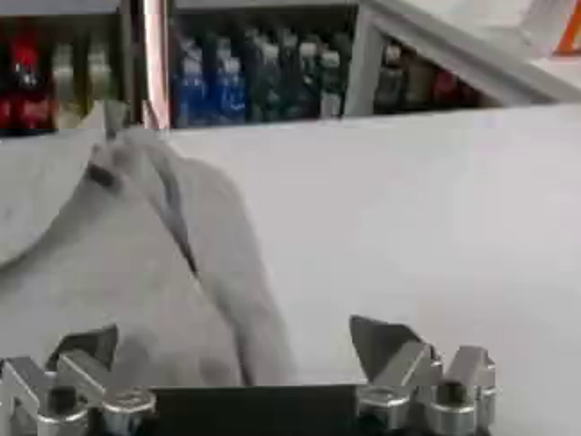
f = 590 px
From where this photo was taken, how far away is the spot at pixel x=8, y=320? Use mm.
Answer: 250mm
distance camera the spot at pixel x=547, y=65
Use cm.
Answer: 64.1cm
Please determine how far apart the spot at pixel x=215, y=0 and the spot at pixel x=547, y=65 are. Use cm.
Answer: 65.7cm
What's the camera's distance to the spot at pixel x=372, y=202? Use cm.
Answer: 36.5cm
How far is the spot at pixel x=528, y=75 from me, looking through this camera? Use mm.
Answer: 642mm
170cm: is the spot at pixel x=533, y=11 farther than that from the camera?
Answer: no
